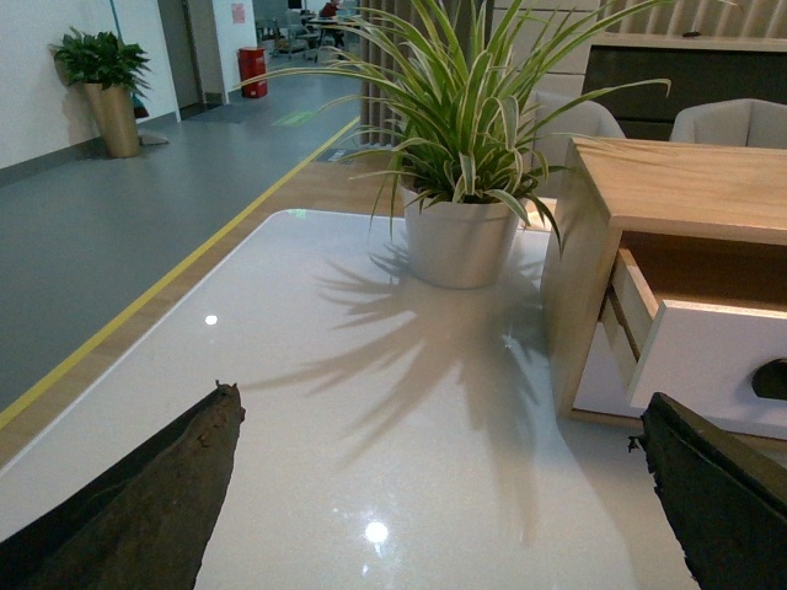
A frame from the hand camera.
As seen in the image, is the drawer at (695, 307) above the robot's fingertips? Yes
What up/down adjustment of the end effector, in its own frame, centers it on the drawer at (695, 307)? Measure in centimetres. 6.8 centimetres down
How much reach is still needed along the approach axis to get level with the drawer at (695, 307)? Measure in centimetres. 15.4 centimetres
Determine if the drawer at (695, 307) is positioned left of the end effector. No
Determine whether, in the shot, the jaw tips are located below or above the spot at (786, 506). Above
